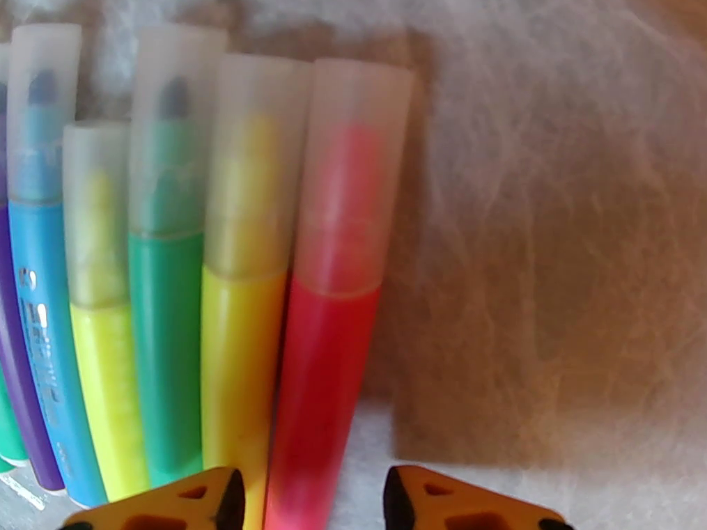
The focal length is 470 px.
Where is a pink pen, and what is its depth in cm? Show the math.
Position in the image: (325, 358)
Edges: (287, 313), (374, 322)
Apparent size = sqrt((374 - 287)^2 + (322 - 313)^2) = 87 px
Actual size ≈ 1.5 cm
Depth = focal length * actual size / apparent size = 470 * 1.5 / 87 = 8.1 cm
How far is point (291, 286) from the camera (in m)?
0.080
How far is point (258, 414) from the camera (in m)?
0.087
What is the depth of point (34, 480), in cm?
14.1
